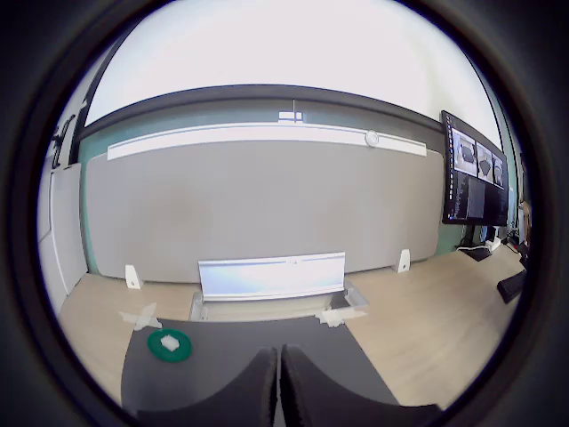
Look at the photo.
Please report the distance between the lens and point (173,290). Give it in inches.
19.3

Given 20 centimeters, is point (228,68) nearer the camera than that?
no

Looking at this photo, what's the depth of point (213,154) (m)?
0.446

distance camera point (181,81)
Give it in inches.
16.3

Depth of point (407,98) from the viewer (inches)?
20.3

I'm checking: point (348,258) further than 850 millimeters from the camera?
no

